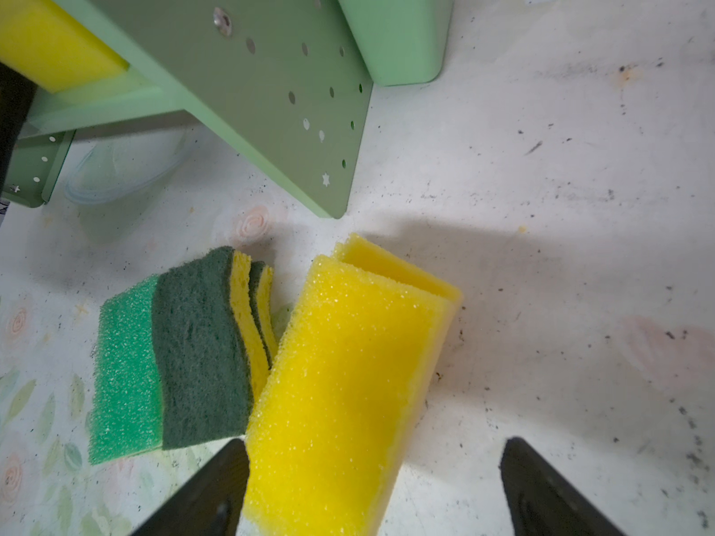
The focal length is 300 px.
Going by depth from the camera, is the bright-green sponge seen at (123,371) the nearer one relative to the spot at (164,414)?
Nope
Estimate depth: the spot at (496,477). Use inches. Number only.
5.8
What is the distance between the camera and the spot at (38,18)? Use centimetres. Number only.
12.9
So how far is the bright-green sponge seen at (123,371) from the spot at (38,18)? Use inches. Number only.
7.9
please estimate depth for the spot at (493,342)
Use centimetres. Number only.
16.6
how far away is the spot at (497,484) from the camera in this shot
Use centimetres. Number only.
14.7
